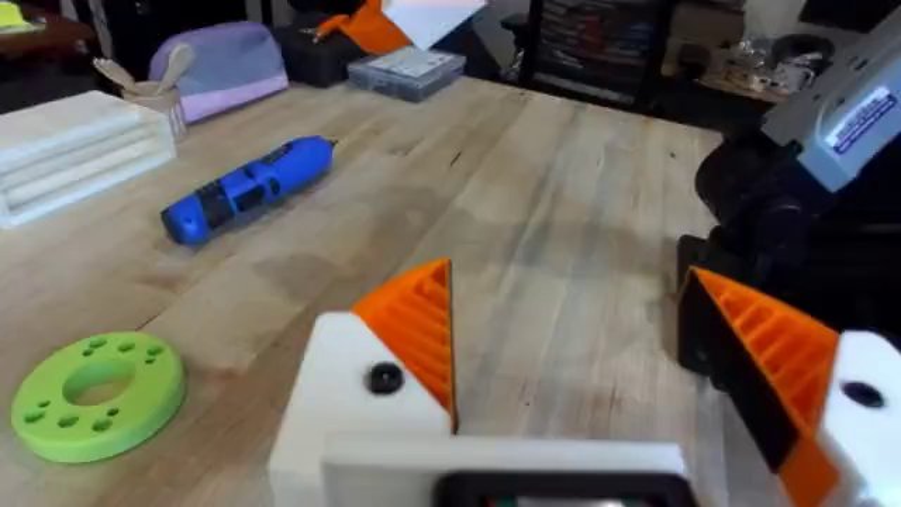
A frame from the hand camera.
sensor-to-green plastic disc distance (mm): 322
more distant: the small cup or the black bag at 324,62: black bag
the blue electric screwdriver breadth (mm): 41
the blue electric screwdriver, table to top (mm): 42
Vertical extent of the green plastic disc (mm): 20
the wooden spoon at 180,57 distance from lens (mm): 602
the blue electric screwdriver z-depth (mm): 540
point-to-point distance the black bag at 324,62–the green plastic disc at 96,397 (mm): 622
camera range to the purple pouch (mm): 706
